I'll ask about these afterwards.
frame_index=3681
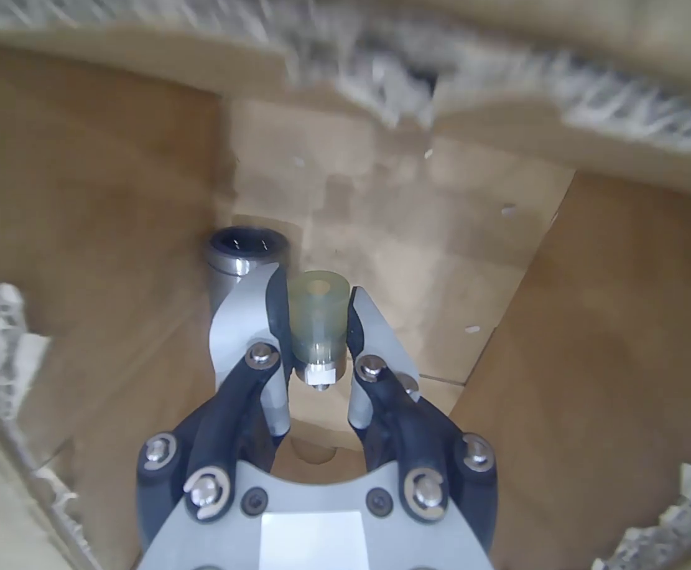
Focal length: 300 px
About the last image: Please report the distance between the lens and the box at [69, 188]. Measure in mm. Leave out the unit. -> 86
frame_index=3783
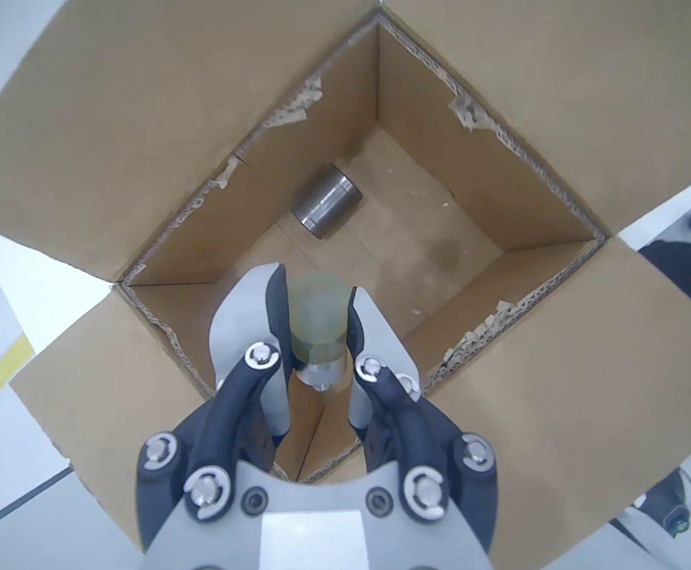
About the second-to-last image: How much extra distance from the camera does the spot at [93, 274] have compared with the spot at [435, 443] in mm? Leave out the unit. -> 36
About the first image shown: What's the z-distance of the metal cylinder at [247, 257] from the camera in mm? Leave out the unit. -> 164
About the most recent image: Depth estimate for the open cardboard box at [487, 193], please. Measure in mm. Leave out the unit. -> 285
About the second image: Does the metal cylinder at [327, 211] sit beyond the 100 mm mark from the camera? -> Yep
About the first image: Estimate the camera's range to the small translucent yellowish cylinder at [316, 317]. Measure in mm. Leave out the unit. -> 113
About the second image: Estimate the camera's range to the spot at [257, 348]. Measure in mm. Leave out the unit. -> 88
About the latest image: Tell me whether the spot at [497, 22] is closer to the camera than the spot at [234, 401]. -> Nope
